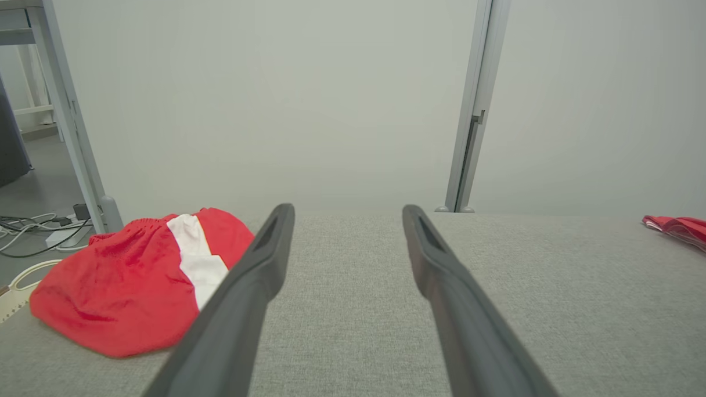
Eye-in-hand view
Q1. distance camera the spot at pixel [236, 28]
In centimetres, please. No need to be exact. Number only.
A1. 62

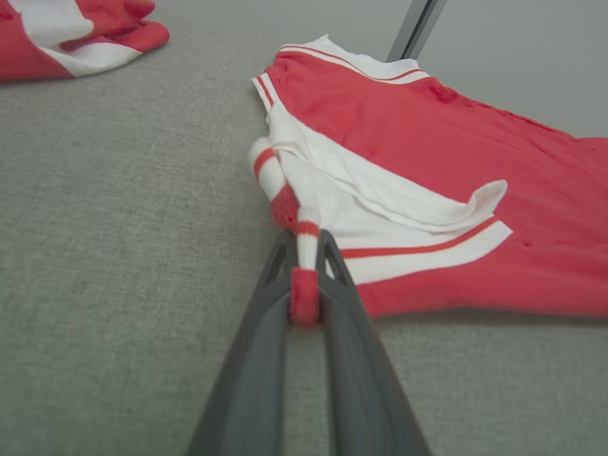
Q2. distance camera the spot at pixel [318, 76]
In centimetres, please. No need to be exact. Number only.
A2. 25

